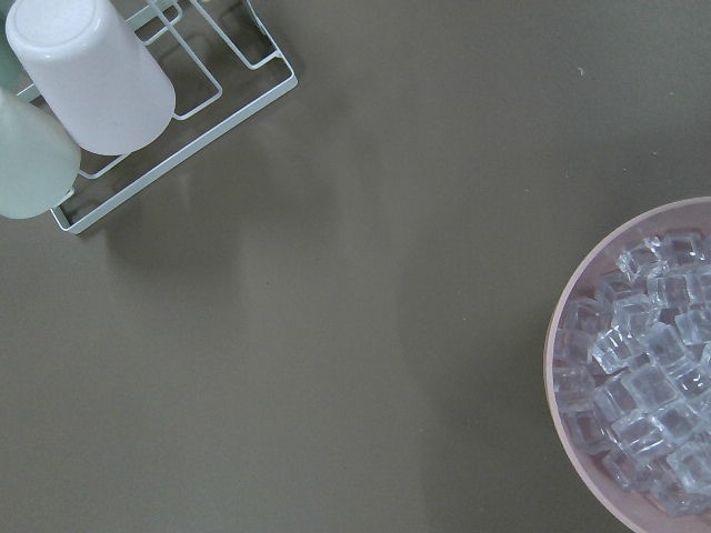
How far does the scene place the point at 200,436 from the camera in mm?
398

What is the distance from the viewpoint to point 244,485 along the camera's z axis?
0.39 m

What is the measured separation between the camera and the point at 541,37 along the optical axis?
411 millimetres

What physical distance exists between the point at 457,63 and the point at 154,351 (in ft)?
1.09

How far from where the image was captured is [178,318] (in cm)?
41.2

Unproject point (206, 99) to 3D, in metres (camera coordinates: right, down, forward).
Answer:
(-0.125, -0.142, 0.432)

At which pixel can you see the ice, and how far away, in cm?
[651,376], 31.4 cm

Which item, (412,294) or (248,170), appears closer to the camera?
(412,294)

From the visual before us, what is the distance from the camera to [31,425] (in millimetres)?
413

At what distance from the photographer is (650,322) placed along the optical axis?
0.33 m

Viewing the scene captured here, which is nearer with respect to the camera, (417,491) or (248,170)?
(417,491)

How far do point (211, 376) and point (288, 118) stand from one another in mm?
217

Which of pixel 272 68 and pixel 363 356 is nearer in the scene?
pixel 363 356

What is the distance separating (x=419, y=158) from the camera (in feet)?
1.34

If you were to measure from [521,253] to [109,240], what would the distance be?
0.33 meters

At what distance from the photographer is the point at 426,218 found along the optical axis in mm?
402

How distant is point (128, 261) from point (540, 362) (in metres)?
0.33

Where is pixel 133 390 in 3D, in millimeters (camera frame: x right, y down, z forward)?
(-176, 96, 408)
